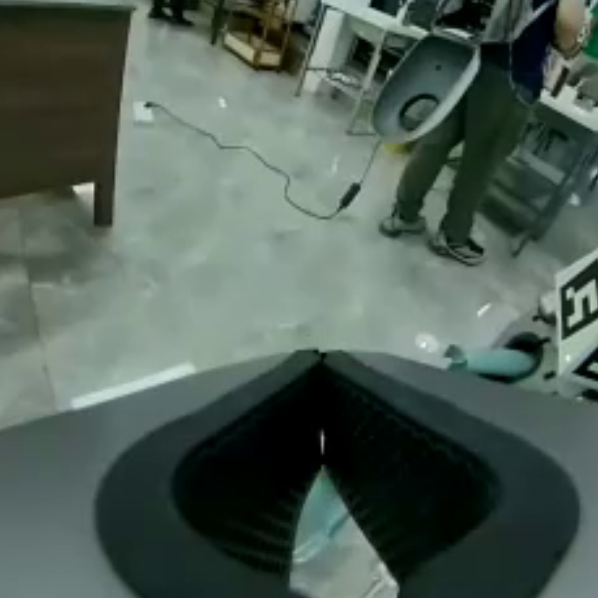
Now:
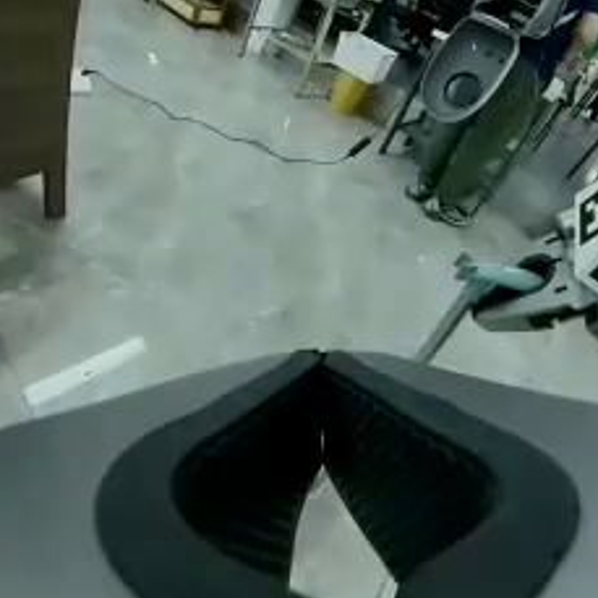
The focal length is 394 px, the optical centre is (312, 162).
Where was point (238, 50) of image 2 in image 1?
[295, 90]
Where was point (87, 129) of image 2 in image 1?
[143, 153]
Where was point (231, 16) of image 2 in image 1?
[289, 59]
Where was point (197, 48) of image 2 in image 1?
[256, 87]
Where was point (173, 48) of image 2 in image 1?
[234, 87]
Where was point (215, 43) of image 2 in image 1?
[273, 83]
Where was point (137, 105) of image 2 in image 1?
[192, 135]
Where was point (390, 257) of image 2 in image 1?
[422, 287]
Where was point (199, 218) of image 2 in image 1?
[235, 236]
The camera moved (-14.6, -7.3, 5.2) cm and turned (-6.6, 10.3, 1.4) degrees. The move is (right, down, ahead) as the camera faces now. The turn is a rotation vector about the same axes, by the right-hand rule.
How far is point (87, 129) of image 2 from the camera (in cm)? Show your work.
In image 1: (143, 153)
Lens distortion: too large to triangulate
Estimated depth ≈ 149.0 cm
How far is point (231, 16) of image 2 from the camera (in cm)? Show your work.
In image 1: (289, 59)
Lens distortion: too large to triangulate
Estimated depth ≈ 329.9 cm
